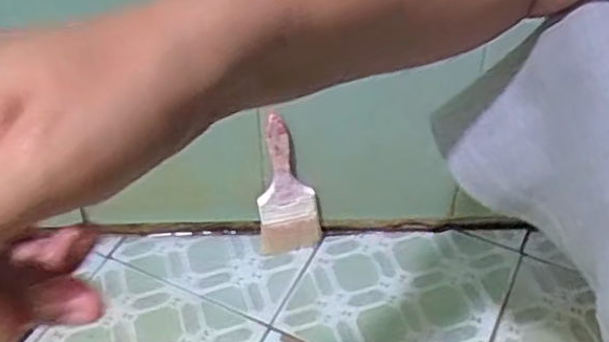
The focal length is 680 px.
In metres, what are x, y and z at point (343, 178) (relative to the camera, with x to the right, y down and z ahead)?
(0.040, 0.008, 0.699)

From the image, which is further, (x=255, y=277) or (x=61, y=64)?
(x=255, y=277)

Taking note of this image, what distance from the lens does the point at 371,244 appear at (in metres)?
0.762

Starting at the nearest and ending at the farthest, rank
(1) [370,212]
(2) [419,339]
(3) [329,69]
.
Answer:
1. (3) [329,69]
2. (2) [419,339]
3. (1) [370,212]

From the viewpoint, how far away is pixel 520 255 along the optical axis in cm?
74.5

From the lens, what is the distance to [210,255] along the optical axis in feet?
2.497

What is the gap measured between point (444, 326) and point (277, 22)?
0.510 meters

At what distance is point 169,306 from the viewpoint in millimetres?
712

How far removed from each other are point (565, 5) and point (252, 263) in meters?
0.470

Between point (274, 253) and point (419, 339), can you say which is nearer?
point (419, 339)

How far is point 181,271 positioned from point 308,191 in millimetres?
168

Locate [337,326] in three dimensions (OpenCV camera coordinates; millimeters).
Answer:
(34, 159, 689)

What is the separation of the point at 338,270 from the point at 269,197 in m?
0.114

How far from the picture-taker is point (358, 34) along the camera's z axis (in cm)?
28.6

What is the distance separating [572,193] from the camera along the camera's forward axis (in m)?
0.367

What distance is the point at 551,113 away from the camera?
0.363 metres

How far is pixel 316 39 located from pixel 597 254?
0.690 feet

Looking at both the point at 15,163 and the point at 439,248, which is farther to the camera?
the point at 439,248

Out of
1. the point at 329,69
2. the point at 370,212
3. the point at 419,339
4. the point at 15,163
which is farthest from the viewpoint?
the point at 370,212

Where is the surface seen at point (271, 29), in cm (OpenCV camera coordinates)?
(-1.2, -5.0, 24.3)

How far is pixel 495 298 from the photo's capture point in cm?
71.0

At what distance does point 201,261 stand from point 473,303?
29.6cm

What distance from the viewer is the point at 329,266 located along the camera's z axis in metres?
0.742
